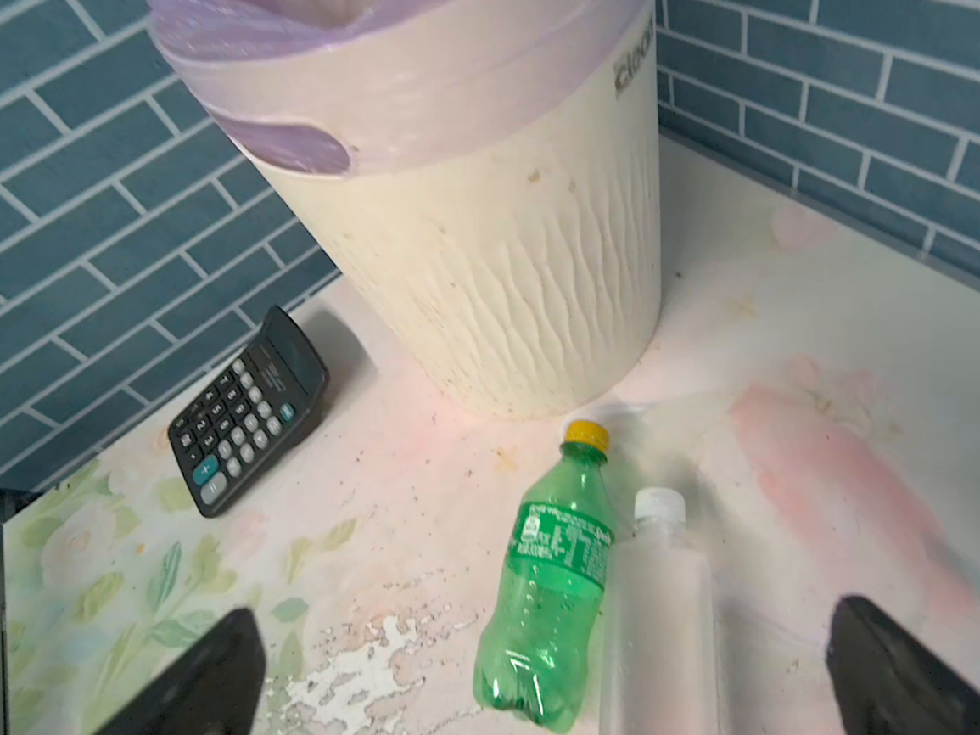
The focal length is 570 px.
To grasp the green bottle at (534, 642), what opening width is needed?
1. 4.4 inches
2. 2.2 inches
3. 1.1 inches
Answer: 2
The black calculator at (256, 409) and the green bottle at (534, 642): which of them is farther from the lens?
1. the black calculator
2. the green bottle
Answer: 1
